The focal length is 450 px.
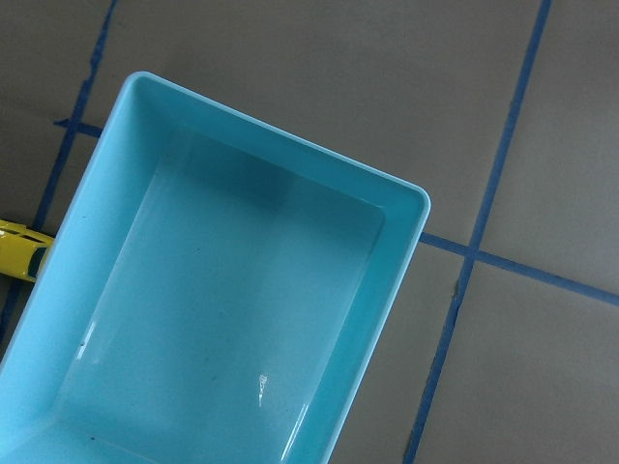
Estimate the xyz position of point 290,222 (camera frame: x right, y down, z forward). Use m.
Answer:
(-0.018, -0.007, 0.427)

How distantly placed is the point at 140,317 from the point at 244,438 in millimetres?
149

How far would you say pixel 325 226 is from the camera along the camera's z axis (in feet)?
1.403

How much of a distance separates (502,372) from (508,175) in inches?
7.56

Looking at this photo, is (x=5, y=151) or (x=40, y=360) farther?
(x=5, y=151)

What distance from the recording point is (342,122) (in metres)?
0.434

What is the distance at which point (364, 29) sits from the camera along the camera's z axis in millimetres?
436

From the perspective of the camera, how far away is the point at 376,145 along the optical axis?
0.434 metres

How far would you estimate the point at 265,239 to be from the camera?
426 mm

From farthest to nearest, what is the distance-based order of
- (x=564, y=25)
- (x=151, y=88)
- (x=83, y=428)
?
1. (x=564, y=25)
2. (x=83, y=428)
3. (x=151, y=88)

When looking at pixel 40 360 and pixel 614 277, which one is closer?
pixel 40 360

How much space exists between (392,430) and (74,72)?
459mm

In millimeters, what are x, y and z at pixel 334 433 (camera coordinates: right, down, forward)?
(18, 149, 328)

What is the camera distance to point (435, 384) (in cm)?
42.9

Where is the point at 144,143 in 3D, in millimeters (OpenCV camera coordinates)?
(-143, -75, 385)

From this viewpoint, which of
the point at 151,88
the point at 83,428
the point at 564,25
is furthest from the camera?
the point at 564,25

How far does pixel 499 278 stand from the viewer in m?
0.434

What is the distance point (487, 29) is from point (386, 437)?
0.410 meters

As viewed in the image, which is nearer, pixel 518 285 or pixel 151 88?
pixel 151 88

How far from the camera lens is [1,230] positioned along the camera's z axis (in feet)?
1.307

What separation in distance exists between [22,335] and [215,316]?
154mm

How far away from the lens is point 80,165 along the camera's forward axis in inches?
16.73

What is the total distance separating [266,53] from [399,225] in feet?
0.694
